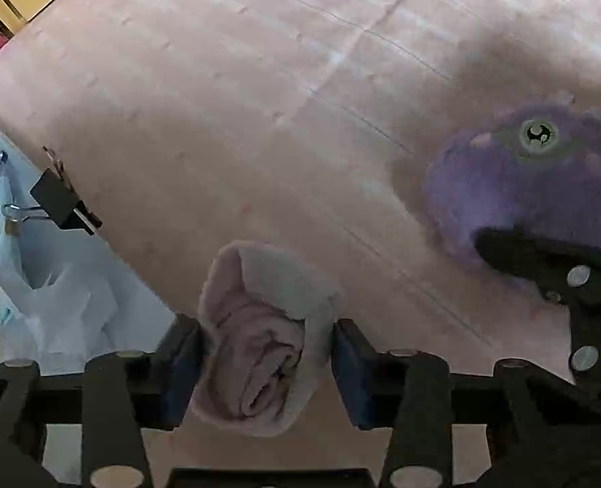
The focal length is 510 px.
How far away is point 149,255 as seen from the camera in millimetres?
224

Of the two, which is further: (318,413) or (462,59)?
(462,59)

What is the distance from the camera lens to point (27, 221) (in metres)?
0.210

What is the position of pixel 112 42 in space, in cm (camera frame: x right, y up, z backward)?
(-11.9, 12.7, -29.1)

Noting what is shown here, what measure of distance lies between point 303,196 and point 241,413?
101 mm

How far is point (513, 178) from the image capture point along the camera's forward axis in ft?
0.540

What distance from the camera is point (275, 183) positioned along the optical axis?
223 mm

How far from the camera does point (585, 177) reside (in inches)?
6.11

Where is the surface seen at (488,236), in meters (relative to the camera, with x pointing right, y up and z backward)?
(0.063, 0.002, -0.163)

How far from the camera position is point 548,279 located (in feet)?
0.446

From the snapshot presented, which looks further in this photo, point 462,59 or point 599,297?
point 462,59

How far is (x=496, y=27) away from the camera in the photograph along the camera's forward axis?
226mm

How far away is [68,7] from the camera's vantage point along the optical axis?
0.322 meters

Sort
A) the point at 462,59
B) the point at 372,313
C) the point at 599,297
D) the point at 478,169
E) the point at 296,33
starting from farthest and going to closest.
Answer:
the point at 296,33 > the point at 462,59 > the point at 372,313 > the point at 478,169 > the point at 599,297

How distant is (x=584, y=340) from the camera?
115 mm

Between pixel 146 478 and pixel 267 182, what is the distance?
0.172 m

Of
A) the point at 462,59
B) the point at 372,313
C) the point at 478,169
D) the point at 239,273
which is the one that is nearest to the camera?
the point at 239,273

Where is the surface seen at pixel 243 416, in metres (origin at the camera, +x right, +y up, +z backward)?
(-0.017, -0.053, -0.149)

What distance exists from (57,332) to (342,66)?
0.177 m

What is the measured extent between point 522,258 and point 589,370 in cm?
4.9

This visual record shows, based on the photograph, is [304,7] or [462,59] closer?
[462,59]

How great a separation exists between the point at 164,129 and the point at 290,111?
67 millimetres

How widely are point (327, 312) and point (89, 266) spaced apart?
0.336 ft
